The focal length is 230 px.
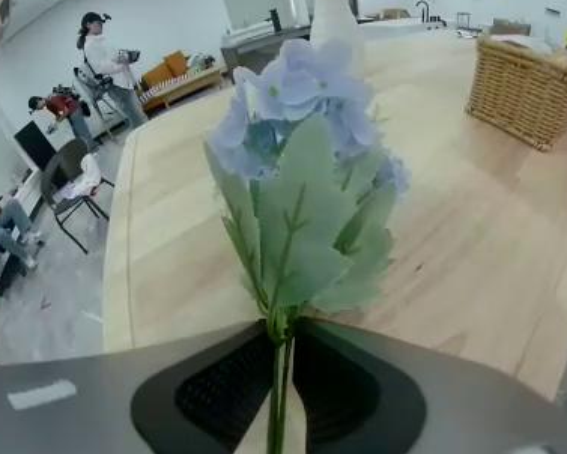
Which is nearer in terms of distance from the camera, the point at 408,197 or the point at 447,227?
the point at 447,227

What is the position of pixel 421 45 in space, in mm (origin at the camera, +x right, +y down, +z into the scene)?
(426, -551, 509)

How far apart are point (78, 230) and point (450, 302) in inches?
111.33

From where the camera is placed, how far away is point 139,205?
0.876ft

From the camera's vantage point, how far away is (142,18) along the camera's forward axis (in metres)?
2.794

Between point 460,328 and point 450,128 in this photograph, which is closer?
point 460,328

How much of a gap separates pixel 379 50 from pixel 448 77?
30.2cm

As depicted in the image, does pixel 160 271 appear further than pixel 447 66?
No

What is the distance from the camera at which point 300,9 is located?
11.662 feet

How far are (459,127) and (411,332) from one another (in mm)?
251

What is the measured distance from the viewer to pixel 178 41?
3.359 metres

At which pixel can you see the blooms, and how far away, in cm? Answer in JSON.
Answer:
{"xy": [295, 101], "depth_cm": 8.4}

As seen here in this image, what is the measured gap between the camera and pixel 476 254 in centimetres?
12.8

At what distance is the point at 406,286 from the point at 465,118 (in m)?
0.255

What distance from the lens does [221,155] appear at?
9.6 centimetres

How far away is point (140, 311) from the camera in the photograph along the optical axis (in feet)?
0.550

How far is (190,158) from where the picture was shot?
311 mm

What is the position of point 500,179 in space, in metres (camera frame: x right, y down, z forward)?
(0.199, -0.040, 0.158)
